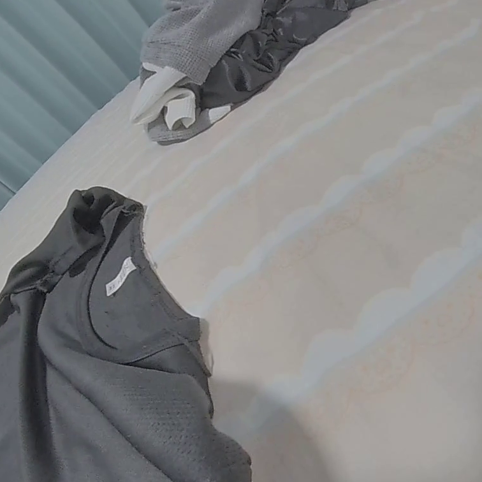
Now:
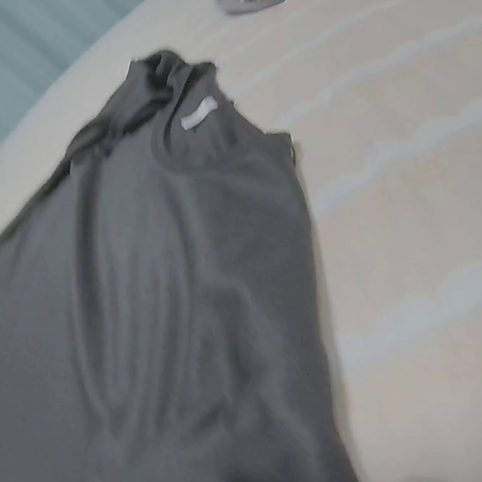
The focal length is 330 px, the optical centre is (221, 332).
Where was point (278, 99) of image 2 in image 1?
[205, 260]
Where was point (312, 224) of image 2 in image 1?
[243, 450]
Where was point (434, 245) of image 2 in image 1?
out of view
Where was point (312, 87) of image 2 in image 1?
[241, 245]
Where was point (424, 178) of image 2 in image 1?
[372, 389]
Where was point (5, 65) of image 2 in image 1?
out of view
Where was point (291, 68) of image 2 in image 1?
[220, 217]
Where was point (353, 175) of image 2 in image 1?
[288, 382]
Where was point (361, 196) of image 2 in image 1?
[297, 414]
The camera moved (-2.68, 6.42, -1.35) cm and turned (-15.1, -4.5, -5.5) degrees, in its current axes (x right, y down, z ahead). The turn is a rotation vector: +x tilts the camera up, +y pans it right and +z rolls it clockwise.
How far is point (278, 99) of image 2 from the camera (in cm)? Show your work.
Same point in image 1: (205, 260)
Lens distortion: too large to triangulate
Depth by eye ≈ 19.6 cm
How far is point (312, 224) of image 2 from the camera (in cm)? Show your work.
Same point in image 1: (243, 450)
Lens distortion: small
Corrected for the turn = (243, 450) rotated by (15.1, 4.5, 5.5) degrees = (261, 362)
Disparity in y = 362 − 224 = 138 px
Pixels from centre = 362 − 332 = 30 px
Depth = (focal length × move down − pixels from centre × move ahead) ÷ disparity = (330 × 6.42 − 30 × (-1.35)) ÷ 138 = (2118.6 − (-40.5)) ÷ 138 = 2159.1 ÷ 138 = 15.6 cm
